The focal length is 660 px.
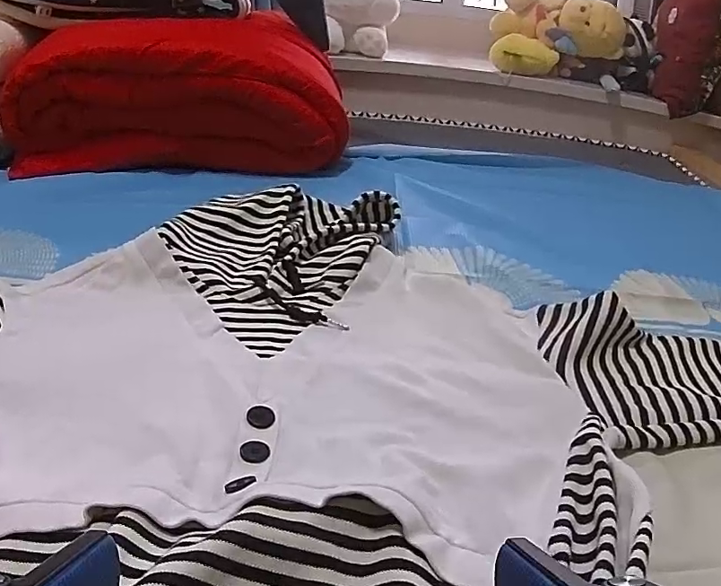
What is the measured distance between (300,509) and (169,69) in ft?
2.66

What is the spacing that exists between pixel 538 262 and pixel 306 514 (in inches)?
21.35

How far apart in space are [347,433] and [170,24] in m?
0.81

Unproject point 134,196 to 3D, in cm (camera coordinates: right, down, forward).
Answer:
(-31.9, -14.5, 92.5)

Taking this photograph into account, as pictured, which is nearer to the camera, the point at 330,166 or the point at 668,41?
the point at 330,166

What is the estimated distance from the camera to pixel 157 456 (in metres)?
0.41

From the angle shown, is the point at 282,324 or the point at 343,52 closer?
the point at 282,324

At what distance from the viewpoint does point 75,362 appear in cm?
51.4

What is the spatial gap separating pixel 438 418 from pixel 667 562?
0.633 ft

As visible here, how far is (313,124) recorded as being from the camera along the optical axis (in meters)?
1.01

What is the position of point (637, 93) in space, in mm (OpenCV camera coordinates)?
(673, -500, 1498)

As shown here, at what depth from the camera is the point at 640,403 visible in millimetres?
493

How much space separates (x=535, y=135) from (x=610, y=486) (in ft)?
4.09

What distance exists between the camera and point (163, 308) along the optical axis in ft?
1.98

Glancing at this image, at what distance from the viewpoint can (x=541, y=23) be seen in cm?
149.2

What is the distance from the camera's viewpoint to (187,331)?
0.57 meters

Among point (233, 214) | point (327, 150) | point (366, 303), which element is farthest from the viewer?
point (327, 150)

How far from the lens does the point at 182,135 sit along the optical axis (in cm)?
101.7

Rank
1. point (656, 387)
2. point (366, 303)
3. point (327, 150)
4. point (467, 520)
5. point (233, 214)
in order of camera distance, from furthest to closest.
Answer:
point (327, 150), point (233, 214), point (366, 303), point (656, 387), point (467, 520)

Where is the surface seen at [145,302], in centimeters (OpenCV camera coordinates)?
(-20.0, 0.6, 61.0)

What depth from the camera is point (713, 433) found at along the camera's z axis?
47.5 centimetres

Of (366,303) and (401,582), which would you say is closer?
(401,582)

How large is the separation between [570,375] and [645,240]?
46.3cm
